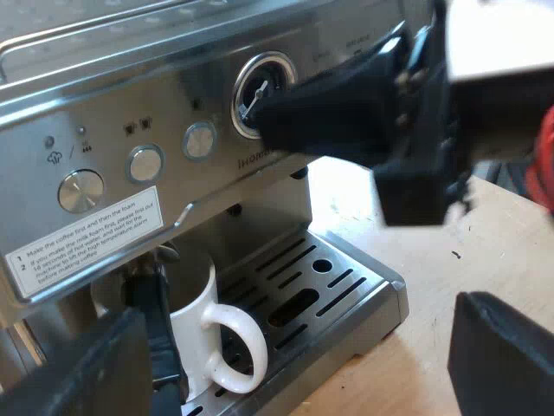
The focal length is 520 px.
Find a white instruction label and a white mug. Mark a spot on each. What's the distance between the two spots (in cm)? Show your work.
White instruction label: at (86, 238), depth: about 22.8 cm
White mug: at (195, 321), depth: about 33.9 cm
Gap in the image plane: about 6.3 cm
Depth gap = 33.9 - 22.8 = 11.1 cm
Straight-line distance = sqrt(gap in the image plane^2 + depth gap^2) = sqrt(6.3^2 + 11.1^2) = 12.8 cm
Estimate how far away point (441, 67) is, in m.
0.179
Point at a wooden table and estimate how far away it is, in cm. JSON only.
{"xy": [485, 251], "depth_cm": 60.4}
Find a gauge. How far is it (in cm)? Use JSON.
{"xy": [260, 87], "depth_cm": 26.6}
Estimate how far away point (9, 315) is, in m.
0.218
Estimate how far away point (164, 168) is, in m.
0.241
